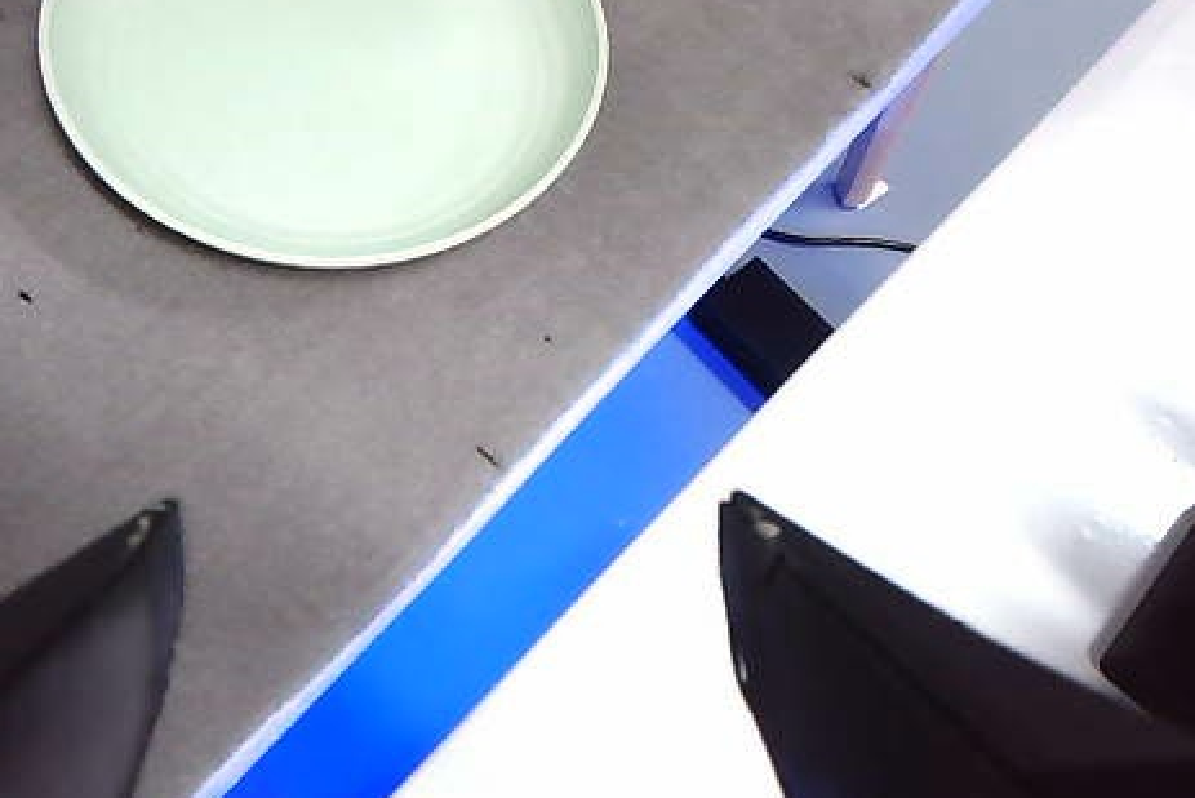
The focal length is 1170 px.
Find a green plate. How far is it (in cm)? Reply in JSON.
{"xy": [321, 40], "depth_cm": 43.7}
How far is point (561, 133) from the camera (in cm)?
41.7
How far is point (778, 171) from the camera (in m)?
0.433
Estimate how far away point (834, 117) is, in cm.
44.7
